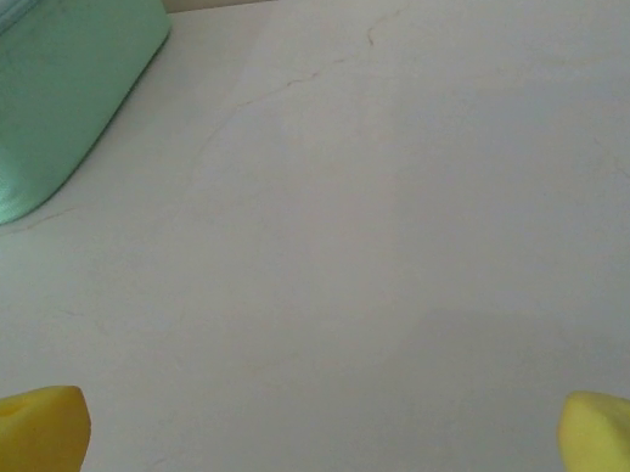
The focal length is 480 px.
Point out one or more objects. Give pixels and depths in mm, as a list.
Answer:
- pouch (28, 84): 231 mm

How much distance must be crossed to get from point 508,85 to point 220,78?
17.5 centimetres

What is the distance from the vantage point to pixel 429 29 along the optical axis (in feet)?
1.027

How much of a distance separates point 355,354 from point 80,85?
0.211 metres

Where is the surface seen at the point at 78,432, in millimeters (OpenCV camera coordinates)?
(-46, 38, 91)

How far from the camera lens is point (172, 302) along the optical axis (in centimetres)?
20.2

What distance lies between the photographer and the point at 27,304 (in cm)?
21.2

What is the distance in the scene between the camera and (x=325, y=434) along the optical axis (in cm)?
15.9

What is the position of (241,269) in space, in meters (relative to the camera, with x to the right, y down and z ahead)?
(-0.032, 0.015, 0.208)

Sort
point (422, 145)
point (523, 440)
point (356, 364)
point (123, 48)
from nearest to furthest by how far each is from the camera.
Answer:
1. point (523, 440)
2. point (356, 364)
3. point (422, 145)
4. point (123, 48)

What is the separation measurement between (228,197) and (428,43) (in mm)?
167

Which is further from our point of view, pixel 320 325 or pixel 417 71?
pixel 417 71

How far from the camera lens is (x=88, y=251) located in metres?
0.228

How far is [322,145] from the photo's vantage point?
25.4 centimetres

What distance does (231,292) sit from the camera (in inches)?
7.93

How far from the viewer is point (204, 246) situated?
220 mm

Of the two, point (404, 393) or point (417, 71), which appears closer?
point (404, 393)
